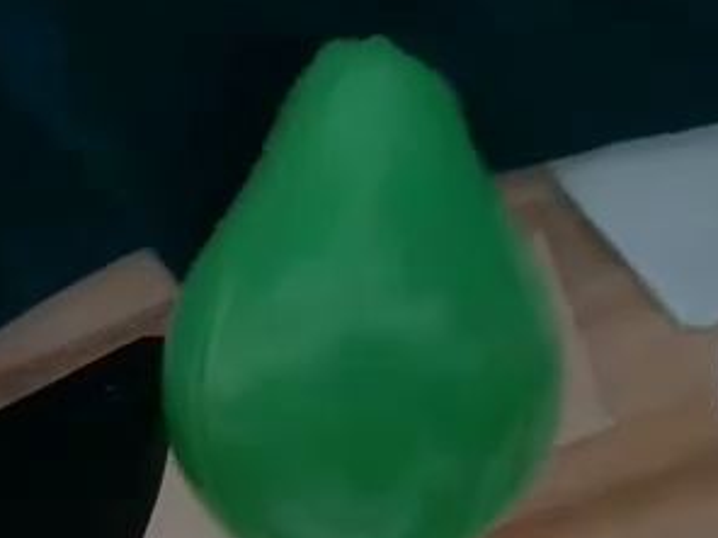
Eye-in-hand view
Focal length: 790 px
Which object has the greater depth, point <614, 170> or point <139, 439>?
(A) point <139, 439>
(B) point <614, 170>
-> (B)
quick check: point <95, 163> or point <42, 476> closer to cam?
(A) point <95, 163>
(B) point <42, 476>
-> (B)
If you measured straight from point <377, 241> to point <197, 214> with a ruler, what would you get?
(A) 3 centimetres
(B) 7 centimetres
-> (A)
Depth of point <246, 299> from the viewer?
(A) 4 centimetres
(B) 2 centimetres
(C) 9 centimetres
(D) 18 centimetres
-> (C)
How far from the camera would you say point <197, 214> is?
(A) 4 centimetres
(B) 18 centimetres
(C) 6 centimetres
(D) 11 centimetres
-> (D)
